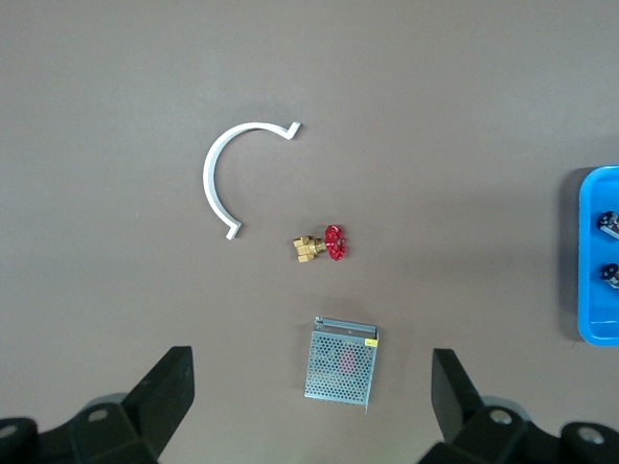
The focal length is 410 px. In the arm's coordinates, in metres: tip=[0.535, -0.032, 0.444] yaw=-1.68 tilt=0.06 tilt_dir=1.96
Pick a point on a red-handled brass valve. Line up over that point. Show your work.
Red-handled brass valve: pixel (307, 245)
Spot straight below the gripper: (347, 223)
Gap right in the image ~ -0.057 m
Gap up in the image ~ -0.027 m
Image right, in the arm's axes = (cos(yaw), sin(yaw)) = (cos(-1.68), sin(-1.68)) = (-0.109, -0.994)
Image up, in the arm's axes = (-sin(yaw), cos(yaw)) = (0.994, -0.109)
Move = gap right * image right + gap up * image up = -0.057 * (-0.109, -0.994) + (-0.027) * (0.994, -0.109) = (-0.021, 0.060) m
Goal = tip + move = (0.535, -0.032) + (-0.021, 0.060) = (0.514, 0.028) m
Distance to move = sqrt((-0.021)**2 + 0.060**2) = 0.064 m
Lined up already (within 0.02 m)? 0.064 >= 0.02, so no
